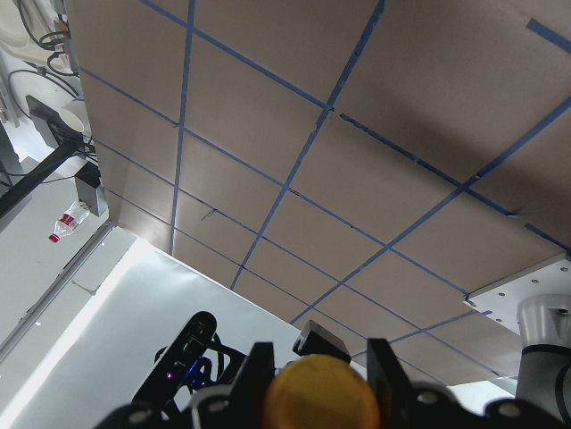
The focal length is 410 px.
The cap seen at (321, 397) appears at a camera distance of 12 cm.
The range from the camera to pixel (542, 113) is 49 cm.
Of pixel (266, 25) and pixel (53, 147), the shallower in depth is pixel (266, 25).
For pixel (275, 87) versus pixel (368, 200), the deeper object is pixel (368, 200).
The distance from the camera to pixel (261, 212) is 95 cm.
Pixel (542, 224) has a depth from the camera of 62 cm.
The Euclidean distance from pixel (368, 200) to the cap seen at (321, 397) measures 65 cm.
